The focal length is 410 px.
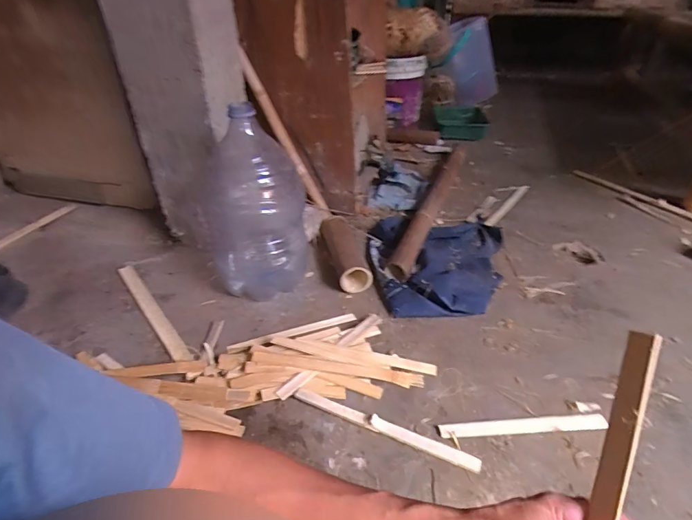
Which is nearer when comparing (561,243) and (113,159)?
(561,243)

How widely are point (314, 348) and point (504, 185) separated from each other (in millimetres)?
1053

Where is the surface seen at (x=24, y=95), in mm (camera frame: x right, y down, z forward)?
(-1075, -548, 1354)

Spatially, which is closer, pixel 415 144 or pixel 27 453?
pixel 27 453

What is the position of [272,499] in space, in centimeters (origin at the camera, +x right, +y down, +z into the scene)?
(-6.0, 19.6, 33.4)

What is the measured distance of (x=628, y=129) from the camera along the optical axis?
1.833 m

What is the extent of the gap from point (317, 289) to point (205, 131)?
518mm

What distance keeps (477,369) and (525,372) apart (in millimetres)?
95

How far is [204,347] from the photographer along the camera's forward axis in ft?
3.026

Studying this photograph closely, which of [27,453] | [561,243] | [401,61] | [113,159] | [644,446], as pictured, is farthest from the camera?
[401,61]

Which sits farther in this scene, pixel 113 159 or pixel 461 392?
pixel 113 159

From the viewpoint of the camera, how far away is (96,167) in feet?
4.732

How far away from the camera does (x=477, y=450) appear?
71.2 cm

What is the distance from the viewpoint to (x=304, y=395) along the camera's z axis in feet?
2.612

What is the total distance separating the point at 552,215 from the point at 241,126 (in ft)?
3.319

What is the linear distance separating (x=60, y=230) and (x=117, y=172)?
26.6cm

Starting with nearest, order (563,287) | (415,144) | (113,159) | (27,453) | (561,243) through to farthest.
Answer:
(27,453)
(563,287)
(561,243)
(113,159)
(415,144)

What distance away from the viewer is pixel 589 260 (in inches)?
46.32

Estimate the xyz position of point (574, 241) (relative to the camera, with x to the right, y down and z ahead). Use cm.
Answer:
(70.6, -5.8, 125.1)

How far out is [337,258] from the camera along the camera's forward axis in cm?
118.9

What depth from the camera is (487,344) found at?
2.998 feet

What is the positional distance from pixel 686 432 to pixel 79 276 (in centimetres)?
147.4

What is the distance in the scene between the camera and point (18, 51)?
123.1cm
